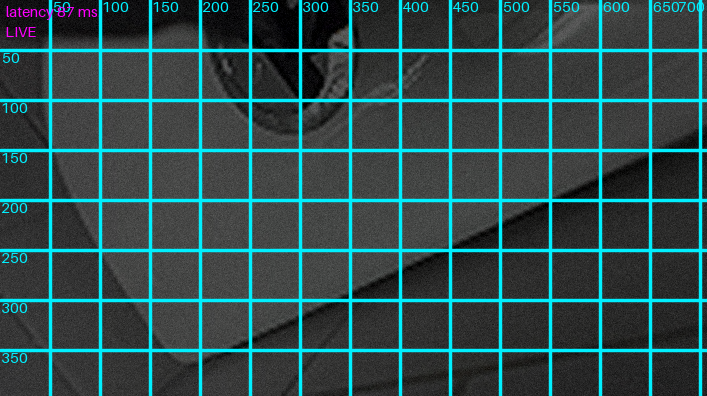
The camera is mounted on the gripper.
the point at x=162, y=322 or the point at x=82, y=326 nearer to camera point at x=82, y=326
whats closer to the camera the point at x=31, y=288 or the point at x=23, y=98 point at x=31, y=288
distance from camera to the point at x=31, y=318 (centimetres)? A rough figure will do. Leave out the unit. 24
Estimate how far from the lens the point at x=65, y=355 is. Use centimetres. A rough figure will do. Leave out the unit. 24
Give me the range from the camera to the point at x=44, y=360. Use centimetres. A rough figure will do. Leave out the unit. 24
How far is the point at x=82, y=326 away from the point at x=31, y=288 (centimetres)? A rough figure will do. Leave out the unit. 4
